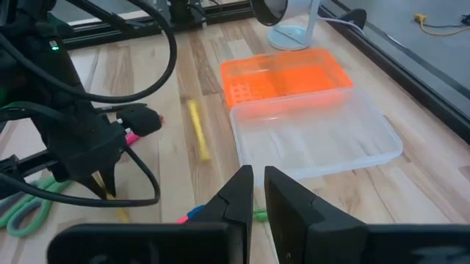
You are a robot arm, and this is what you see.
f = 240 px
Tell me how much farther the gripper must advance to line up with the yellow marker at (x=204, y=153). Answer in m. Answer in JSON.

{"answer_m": 0.235}

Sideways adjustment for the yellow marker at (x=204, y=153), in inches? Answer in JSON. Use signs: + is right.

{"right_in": -2.3}

